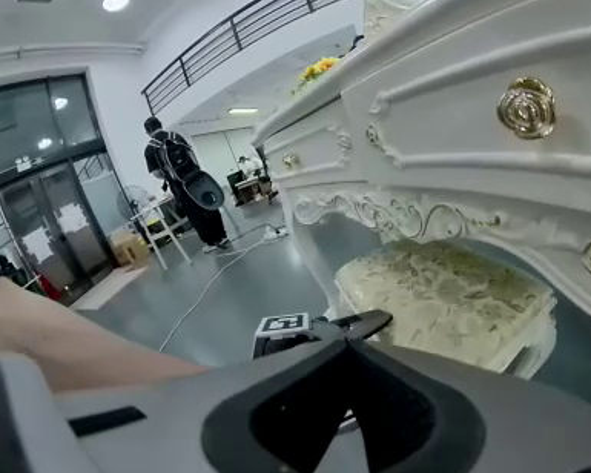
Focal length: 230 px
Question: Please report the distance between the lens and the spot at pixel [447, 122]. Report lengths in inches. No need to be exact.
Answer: roughly 5 in

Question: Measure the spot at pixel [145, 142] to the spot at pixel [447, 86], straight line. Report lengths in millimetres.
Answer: roughly 6702 mm

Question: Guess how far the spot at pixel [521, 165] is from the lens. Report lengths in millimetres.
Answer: roughly 96 mm

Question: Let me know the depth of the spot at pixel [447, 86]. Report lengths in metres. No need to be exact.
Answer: roughly 0.12 m

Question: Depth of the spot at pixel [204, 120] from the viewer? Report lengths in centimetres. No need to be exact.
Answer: roughly 555 cm

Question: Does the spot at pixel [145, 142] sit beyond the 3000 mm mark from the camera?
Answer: yes

